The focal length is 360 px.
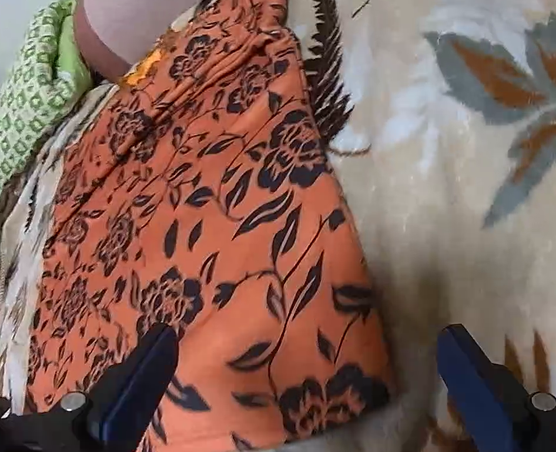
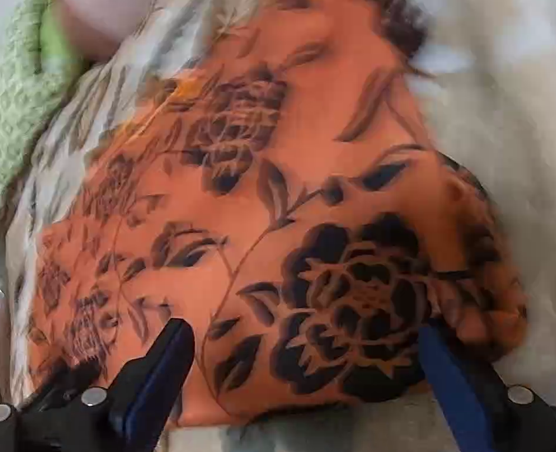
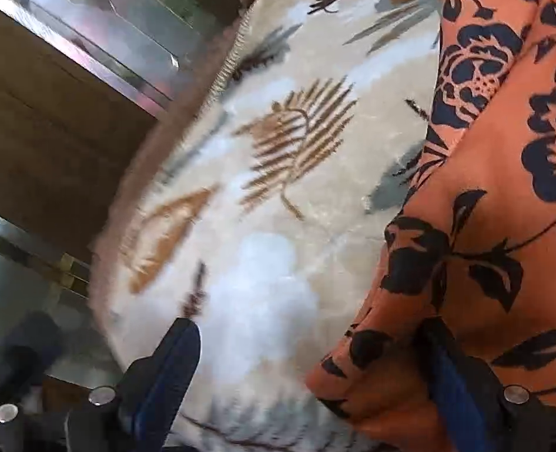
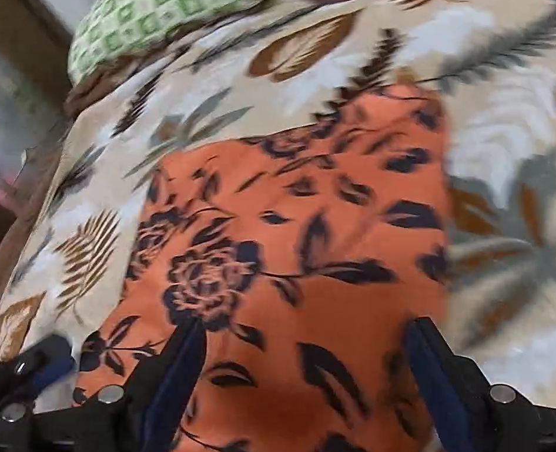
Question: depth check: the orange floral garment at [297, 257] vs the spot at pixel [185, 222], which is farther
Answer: The spot at pixel [185, 222].

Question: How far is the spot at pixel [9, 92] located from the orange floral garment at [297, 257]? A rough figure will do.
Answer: 112 centimetres.

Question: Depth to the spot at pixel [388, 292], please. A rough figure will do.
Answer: 17 centimetres.

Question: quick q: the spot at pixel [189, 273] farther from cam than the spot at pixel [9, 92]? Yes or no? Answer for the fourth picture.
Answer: No.

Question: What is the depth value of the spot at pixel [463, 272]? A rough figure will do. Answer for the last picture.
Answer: 20 centimetres.

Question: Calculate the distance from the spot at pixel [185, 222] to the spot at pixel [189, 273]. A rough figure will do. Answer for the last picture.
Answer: 4 centimetres.

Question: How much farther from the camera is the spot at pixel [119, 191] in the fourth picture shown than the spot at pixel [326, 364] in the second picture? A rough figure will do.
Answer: 31 centimetres.

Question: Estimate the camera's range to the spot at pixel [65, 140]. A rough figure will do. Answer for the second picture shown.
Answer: 63 centimetres.

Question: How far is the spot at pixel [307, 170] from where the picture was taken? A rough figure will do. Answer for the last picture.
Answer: 24 centimetres.

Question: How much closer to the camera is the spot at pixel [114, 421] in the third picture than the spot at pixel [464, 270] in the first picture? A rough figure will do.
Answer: 8 centimetres.

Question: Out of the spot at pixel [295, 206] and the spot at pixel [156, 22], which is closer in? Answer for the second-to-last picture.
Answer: The spot at pixel [295, 206].

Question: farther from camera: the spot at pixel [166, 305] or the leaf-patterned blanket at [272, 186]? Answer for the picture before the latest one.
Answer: The spot at pixel [166, 305].

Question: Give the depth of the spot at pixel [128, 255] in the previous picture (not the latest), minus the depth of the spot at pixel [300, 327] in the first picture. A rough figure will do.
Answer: 26 centimetres.

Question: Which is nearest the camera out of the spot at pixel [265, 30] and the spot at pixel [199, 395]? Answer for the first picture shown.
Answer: The spot at pixel [199, 395].

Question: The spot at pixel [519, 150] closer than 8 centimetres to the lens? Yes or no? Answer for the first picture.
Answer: No.

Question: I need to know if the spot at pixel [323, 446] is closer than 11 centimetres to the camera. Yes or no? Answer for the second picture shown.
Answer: No.

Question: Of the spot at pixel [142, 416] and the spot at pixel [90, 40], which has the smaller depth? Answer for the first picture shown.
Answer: The spot at pixel [142, 416].

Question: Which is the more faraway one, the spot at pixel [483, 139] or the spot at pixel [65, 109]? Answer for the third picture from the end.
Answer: The spot at pixel [65, 109].

